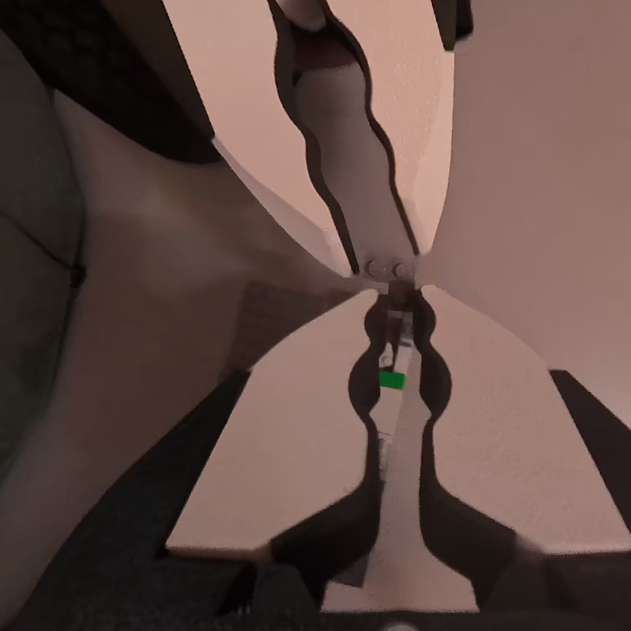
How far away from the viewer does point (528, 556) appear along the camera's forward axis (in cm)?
5.8

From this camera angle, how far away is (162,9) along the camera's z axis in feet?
0.444

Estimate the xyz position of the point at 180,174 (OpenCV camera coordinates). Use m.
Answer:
(-0.071, -0.080, 0.289)

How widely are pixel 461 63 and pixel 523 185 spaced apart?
81 millimetres

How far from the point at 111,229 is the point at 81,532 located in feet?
0.809

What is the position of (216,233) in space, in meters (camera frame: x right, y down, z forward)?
(-0.051, -0.046, 0.281)

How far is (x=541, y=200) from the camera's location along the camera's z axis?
0.247 m

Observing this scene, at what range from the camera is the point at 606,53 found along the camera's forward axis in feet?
0.813

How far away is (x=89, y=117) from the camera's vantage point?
0.302m

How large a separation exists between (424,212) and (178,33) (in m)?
0.081

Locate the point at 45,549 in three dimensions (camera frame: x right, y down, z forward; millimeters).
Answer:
(-137, 125, 279)

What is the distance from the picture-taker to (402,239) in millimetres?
260

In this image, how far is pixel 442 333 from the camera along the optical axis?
0.103 m

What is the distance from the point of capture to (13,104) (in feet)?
0.861

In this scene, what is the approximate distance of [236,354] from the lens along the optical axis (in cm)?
26.9
